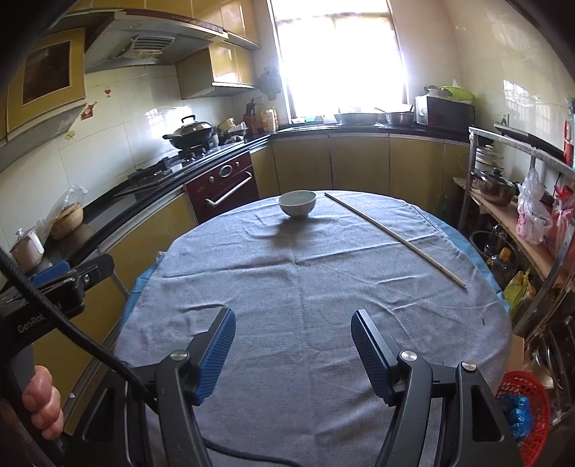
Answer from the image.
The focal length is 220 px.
How wide is the white bowl where the fingers would close on it?
10.9 centimetres
Which is farther out, the grey cloth or the white bowl?
the white bowl
How far off is the grey cloth at (306, 287) from the long thin pale stick at (408, 243)?
26.5 centimetres
how far away is the long thin pale stick from the camera in this shot
46.4 centimetres
